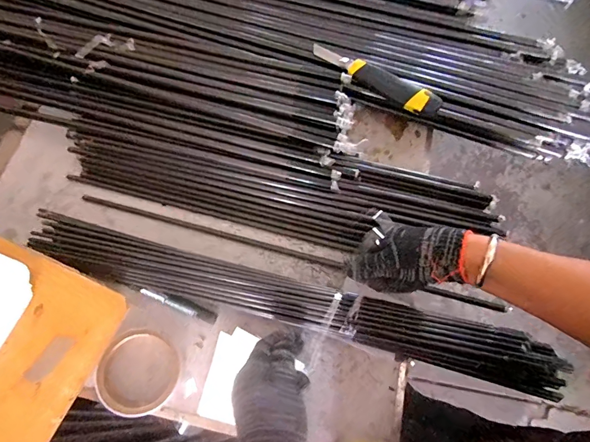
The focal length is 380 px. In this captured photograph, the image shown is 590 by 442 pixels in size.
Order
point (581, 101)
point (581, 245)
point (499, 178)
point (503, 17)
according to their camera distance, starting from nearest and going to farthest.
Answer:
point (581, 101) → point (503, 17) → point (581, 245) → point (499, 178)

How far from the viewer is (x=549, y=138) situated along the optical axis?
55.2 cm

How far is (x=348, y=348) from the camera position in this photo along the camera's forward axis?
1.555 feet

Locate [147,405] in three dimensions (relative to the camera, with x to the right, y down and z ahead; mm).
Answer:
(-168, 211, 435)

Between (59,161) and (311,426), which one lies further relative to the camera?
(59,161)

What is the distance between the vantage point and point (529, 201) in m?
1.466

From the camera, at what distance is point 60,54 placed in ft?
1.776

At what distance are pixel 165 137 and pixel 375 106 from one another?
312 millimetres

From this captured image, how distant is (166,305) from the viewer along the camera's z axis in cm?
47.2

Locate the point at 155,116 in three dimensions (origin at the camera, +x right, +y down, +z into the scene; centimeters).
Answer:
(-19.7, -14.7, 53.7)

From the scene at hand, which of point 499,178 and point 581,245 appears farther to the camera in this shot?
point 499,178

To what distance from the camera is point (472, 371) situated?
0.445m

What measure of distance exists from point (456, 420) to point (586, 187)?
1444mm

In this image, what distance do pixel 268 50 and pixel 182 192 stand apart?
25.1 centimetres

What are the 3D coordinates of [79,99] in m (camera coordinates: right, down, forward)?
(-0.307, -0.173, 0.544)

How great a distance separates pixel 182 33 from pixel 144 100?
0.125 metres

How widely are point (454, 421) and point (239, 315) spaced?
26.6 centimetres

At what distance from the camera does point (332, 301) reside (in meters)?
0.444

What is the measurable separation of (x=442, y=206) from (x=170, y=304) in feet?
1.225

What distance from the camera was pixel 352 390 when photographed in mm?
455

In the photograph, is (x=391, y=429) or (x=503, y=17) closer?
(x=391, y=429)

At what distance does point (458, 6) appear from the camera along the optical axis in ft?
2.083

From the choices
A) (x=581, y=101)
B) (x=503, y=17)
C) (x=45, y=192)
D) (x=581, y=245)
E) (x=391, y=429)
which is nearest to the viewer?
(x=391, y=429)
